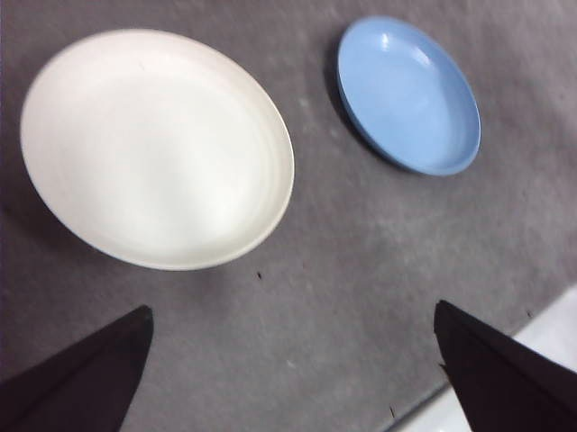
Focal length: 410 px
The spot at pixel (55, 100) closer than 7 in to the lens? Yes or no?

No

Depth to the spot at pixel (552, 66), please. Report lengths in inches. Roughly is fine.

Approx. 28 in

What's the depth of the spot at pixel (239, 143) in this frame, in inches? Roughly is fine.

Approx. 15 in

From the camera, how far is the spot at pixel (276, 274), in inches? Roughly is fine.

Approx. 14 in

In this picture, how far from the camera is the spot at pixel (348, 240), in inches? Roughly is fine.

Approx. 15 in

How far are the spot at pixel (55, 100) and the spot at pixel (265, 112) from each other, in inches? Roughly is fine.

Approx. 7 in

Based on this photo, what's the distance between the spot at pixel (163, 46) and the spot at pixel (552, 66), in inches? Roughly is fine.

Approx. 27 in

